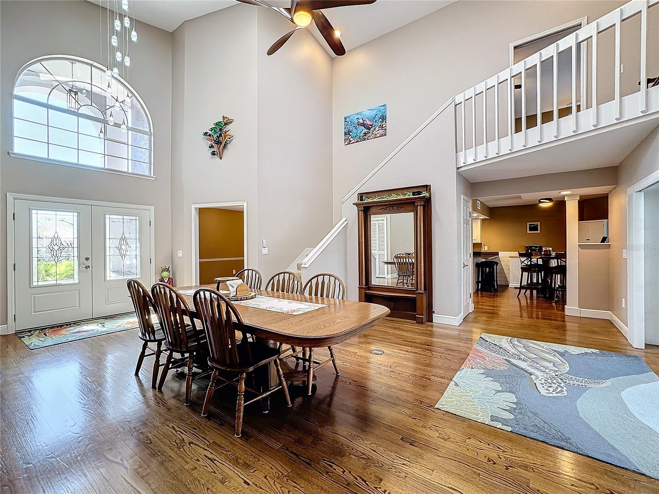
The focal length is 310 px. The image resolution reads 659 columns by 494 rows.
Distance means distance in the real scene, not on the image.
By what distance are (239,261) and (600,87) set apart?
25.1 ft

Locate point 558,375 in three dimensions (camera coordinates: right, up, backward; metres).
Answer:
(2.17, -1.22, -2.93)

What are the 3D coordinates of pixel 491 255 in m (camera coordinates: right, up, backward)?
(4.31, -0.21, -8.19)

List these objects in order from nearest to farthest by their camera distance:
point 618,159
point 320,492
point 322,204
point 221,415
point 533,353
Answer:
point 320,492 < point 221,415 < point 533,353 < point 618,159 < point 322,204

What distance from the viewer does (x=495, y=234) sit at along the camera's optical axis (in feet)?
31.1

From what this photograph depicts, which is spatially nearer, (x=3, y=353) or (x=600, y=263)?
(x=3, y=353)

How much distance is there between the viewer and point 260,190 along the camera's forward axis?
18.0 ft

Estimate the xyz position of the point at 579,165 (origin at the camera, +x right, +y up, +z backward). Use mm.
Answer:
(3587, 1174, -4434)

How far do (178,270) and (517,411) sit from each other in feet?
19.4

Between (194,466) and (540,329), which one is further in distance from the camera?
(540,329)

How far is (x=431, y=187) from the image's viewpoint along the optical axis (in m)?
4.95

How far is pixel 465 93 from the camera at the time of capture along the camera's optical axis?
15.2 ft

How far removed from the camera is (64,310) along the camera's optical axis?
16.3 ft

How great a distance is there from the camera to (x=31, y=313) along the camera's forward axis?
15.4 feet

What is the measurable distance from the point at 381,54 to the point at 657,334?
6635mm

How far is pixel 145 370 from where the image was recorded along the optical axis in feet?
10.3

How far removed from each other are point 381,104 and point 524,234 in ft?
18.8

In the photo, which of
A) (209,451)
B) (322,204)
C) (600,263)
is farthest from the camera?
(322,204)

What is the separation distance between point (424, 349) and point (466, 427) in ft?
5.09

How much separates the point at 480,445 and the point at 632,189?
383cm

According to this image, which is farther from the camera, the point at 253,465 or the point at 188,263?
the point at 188,263

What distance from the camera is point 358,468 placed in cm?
173

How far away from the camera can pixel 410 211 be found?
5023mm
